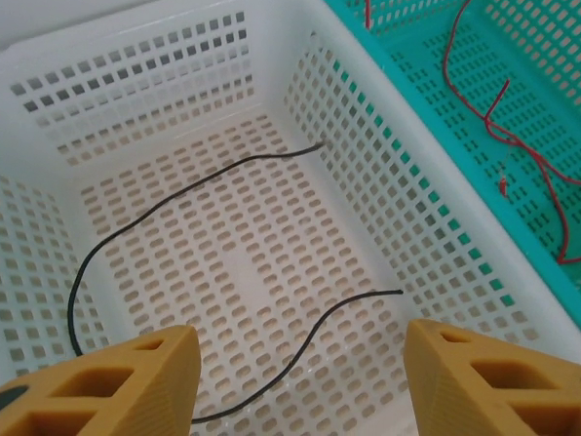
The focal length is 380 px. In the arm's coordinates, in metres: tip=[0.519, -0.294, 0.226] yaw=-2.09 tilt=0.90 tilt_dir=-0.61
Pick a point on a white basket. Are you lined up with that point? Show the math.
White basket: pixel (134, 75)
Where the gripper would land if lowered vertically: (266, 363)
Offset right in the picture ≈ -0.108 m
Offset up in the picture ≈ 0.188 m
Picture right, in the arm's axes = (cos(yaw), sin(yaw)) = (cos(-2.09), sin(-2.09)) = (-0.496, -0.868)
Picture up, in the arm's axes = (-sin(yaw), cos(yaw)) = (0.868, -0.496)
Move = offset right × picture right + offset up × picture up = -0.108 × (-0.496, -0.868) + 0.188 × (0.868, -0.496) = (0.217, 0.000) m
Goal = tip + move = (0.519, -0.294) + (0.217, 0.000) = (0.736, -0.294) m
Length of the move = √(0.217² + 0.000²) = 0.217 m
Lined up (within 0.02 m)? 0.217 ≥ 0.02, so no
